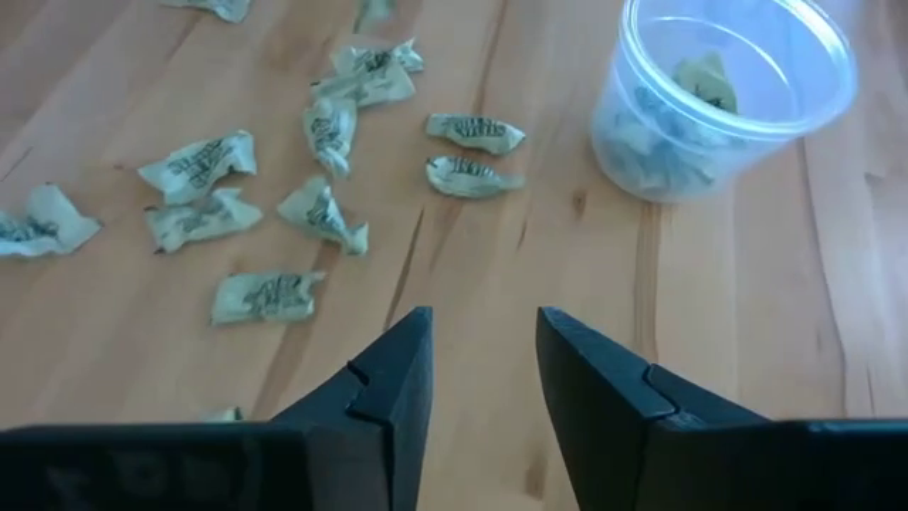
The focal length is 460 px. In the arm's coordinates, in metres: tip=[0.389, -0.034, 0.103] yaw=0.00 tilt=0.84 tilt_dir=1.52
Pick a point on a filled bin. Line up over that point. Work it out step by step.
Filled bin: at (724, 92)
Spot straight below the gripper: (458, 409)
Offset right in the image: about 0.132 m
Offset up in the image: about 0.148 m
Image right, in the arm's axes = (cos(yaw), sin(yaw)) = (cos(0.00), sin(0.00)) = (1.000, 0.000)
Image up, in the arm's axes = (-sin(yaw), cos(yaw)) = (0.000, 1.000)
Move = offset right * image right + offset up * image up = 0.132 * (1.000, 0.000) + 0.148 * (0.000, 1.000) = (0.132, 0.148) m
New position = tip + move = (0.389, -0.034) + (0.132, 0.148) = (0.521, 0.114) m
Length of the move = sqrt(0.132^2 + 0.148^2) = 0.198 m
Lined up before the move (within 0.02 m)? 0.198 >= 0.02, so no
